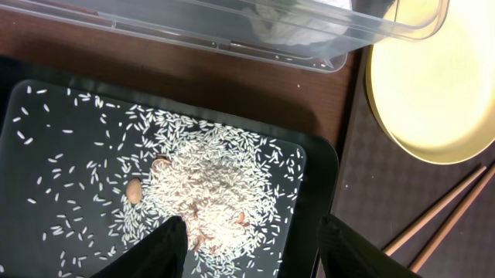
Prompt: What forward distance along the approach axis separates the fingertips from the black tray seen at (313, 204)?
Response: 113 millimeters

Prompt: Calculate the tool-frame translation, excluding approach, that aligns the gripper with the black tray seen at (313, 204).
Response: Right: 60 millimeters and down: 85 millimeters

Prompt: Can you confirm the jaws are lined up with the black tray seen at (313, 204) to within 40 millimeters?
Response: No

